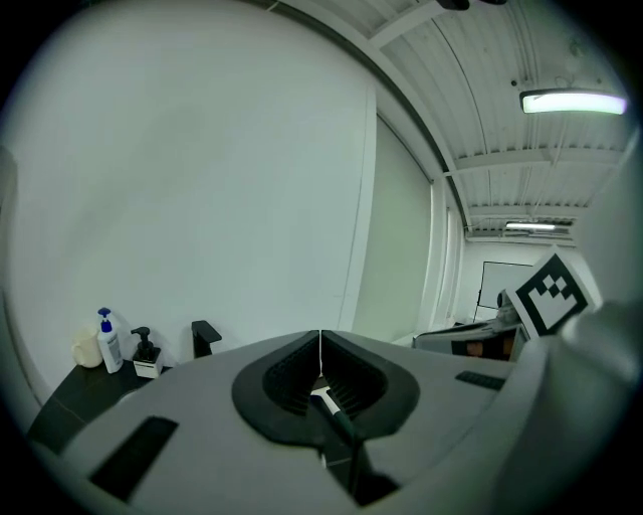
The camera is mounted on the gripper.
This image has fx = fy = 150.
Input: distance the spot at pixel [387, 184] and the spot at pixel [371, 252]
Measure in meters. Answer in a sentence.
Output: The spot at pixel [387, 184] and the spot at pixel [371, 252] sit about 0.560 meters from each other.
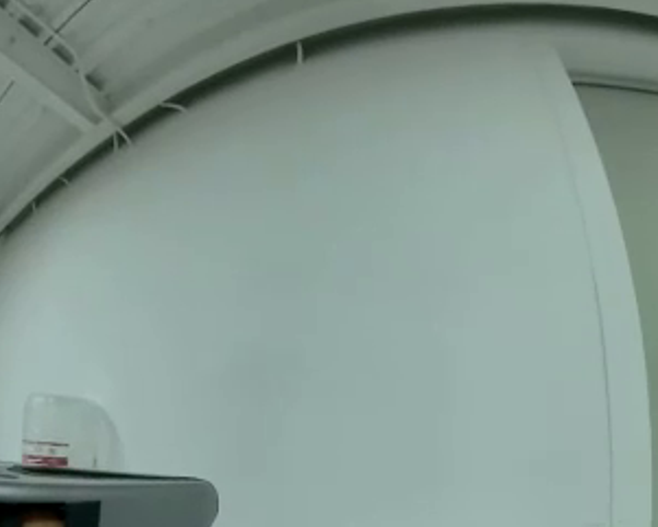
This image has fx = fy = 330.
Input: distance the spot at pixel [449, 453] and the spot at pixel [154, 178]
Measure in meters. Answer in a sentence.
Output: The spot at pixel [449, 453] and the spot at pixel [154, 178] sit about 1.652 meters from each other.
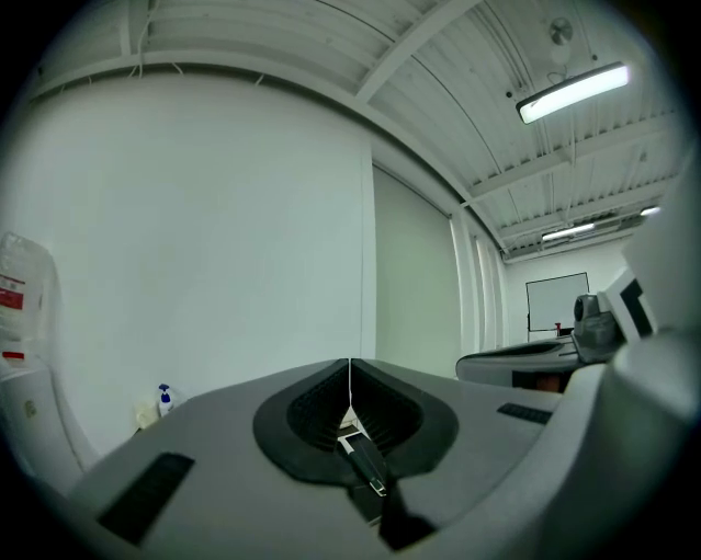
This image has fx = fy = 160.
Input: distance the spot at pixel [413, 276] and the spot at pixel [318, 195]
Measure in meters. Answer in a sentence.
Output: The spot at pixel [413, 276] and the spot at pixel [318, 195] sit about 0.909 meters from each other.
